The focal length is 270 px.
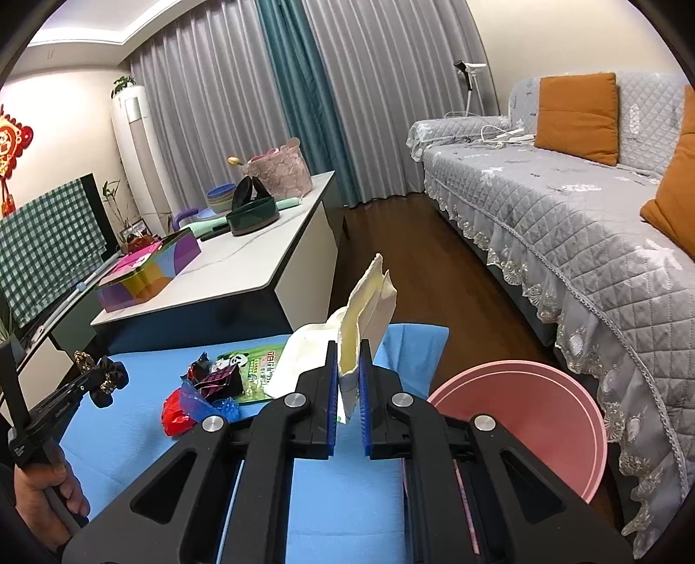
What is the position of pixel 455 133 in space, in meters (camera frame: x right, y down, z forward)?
(0.645, -0.904, 1.315)

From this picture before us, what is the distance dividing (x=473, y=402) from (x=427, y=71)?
7.356 ft

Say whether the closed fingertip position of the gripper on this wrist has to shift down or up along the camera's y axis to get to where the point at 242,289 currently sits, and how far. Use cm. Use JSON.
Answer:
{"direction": "up", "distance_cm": 3.0}

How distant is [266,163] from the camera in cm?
79.4

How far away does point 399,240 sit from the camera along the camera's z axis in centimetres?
137.6

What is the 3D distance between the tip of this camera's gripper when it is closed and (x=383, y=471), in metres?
0.161

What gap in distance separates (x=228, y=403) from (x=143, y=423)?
203mm

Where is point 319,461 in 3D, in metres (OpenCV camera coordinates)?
(-0.028, 0.178, 0.226)

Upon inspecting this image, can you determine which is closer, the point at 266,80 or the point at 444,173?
the point at 444,173

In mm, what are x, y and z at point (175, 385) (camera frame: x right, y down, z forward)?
(-290, 169, 360)

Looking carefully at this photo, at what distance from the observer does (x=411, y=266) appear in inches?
44.39

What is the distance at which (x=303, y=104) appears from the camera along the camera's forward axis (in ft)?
5.498

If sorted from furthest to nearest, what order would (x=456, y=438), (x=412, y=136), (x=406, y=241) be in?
(x=412, y=136) → (x=406, y=241) → (x=456, y=438)

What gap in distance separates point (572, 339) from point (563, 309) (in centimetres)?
7.0

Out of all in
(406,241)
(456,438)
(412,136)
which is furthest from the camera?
(412,136)

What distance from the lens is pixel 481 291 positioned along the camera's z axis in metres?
0.861

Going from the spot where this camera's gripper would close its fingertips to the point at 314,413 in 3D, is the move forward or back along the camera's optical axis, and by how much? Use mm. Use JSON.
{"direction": "back", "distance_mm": 55}

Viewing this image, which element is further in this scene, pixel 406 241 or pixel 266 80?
pixel 266 80

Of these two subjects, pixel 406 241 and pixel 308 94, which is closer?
pixel 406 241

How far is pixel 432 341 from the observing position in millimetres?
426

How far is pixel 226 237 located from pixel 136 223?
1.557 m

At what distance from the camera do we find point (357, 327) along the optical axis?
13.4 cm

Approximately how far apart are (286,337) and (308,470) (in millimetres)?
215

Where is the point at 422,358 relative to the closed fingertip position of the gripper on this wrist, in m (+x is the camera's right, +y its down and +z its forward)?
(0.118, 0.081, 0.276)

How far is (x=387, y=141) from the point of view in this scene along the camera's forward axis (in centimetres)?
185.9

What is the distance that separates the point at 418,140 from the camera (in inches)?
54.57

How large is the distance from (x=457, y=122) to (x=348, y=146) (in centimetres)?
87.9
